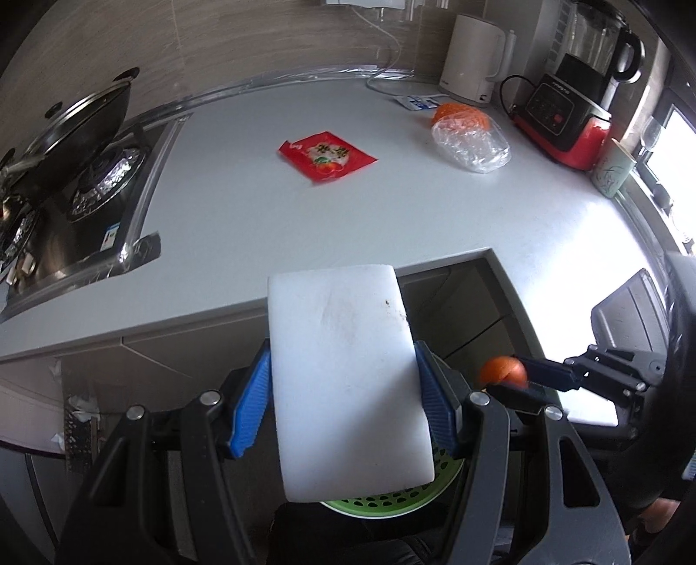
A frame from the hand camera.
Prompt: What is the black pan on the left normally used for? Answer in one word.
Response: Cooking

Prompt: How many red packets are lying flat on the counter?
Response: Just one

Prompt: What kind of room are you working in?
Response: A kitchen

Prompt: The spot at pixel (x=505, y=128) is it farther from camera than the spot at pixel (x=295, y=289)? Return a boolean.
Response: True

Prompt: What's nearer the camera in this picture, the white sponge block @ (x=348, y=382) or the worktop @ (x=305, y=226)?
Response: The white sponge block.

